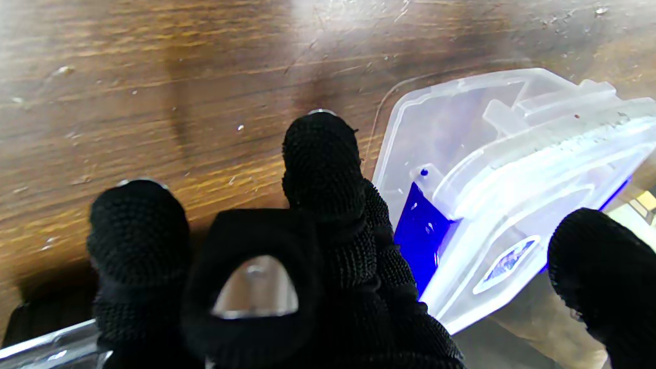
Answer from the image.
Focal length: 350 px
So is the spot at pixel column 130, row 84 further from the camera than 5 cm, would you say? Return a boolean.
True
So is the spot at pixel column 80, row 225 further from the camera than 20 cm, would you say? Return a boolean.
False
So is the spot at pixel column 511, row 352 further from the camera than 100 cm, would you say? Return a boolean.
False
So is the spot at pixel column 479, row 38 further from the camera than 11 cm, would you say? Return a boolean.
True
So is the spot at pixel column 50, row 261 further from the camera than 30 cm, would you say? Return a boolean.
False
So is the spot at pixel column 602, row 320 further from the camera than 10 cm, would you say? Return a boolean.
False
